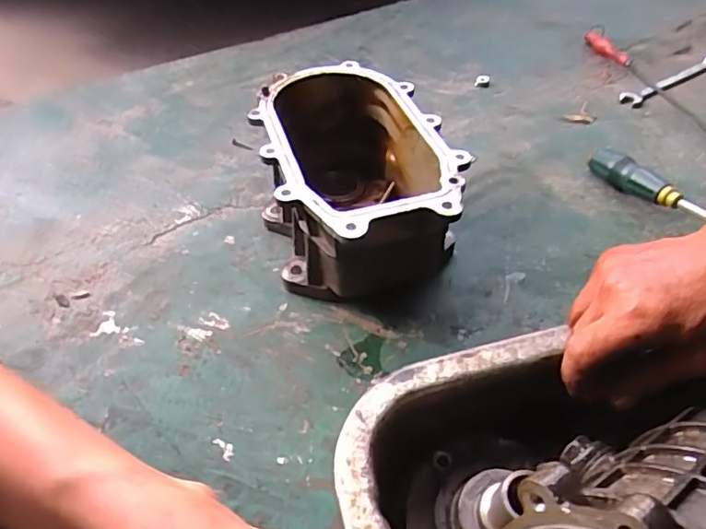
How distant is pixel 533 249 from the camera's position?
0.59 meters

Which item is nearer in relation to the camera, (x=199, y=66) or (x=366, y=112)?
(x=366, y=112)

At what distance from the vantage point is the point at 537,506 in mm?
245

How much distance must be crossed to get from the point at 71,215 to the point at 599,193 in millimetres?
612

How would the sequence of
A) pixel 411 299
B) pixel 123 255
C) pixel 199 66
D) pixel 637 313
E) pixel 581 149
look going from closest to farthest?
pixel 637 313, pixel 411 299, pixel 123 255, pixel 581 149, pixel 199 66

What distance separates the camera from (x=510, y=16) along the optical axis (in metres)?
1.04

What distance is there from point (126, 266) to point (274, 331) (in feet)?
0.60

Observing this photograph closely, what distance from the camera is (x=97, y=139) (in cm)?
75.8

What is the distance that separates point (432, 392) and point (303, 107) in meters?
0.41

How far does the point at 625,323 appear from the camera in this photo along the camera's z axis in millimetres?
308

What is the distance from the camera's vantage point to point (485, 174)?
68.9cm

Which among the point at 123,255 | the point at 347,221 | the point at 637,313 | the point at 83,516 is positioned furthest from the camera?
the point at 123,255

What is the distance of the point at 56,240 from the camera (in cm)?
60.6

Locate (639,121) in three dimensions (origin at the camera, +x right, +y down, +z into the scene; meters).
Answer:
(0.396, -0.198, 0.775)

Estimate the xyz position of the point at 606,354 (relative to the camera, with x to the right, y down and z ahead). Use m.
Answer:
(0.143, 0.051, 0.316)

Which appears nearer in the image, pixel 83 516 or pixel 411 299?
pixel 83 516

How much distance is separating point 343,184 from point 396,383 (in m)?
0.34

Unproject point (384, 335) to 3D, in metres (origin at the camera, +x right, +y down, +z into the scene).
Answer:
(0.029, 0.066, 0.514)

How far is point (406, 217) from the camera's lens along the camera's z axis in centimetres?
45.3

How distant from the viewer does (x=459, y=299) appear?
54.2 centimetres

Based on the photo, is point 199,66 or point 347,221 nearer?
point 347,221

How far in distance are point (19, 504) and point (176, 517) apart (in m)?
0.07

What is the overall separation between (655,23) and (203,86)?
2.677 ft
